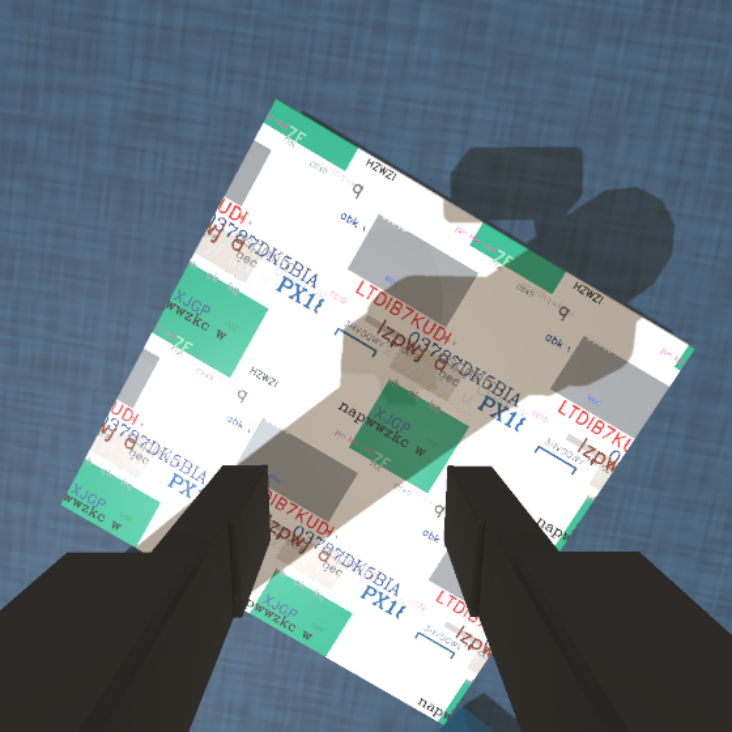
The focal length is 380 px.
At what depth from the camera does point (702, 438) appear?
0.188 metres

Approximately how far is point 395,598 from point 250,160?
8.06 inches

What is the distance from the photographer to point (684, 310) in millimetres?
184

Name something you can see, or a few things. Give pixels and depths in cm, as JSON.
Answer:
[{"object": "box", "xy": [370, 399], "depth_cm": 16.7}]

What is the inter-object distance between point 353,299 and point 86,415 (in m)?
0.154

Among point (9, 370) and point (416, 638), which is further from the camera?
point (9, 370)

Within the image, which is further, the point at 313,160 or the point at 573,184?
the point at 573,184

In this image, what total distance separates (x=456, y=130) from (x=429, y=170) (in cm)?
2.3

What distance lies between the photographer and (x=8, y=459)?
200 mm

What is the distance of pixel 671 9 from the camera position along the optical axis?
0.570 ft

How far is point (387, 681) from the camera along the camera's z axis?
177 mm

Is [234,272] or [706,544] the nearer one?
[234,272]

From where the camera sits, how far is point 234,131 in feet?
0.603

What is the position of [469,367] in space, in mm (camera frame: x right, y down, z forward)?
(45, 1, 164)

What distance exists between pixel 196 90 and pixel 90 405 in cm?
16.7

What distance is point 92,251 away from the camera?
0.190 meters

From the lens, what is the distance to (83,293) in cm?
19.2

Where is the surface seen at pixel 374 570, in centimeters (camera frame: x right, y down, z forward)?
(0.4, 9.4, 17.3)
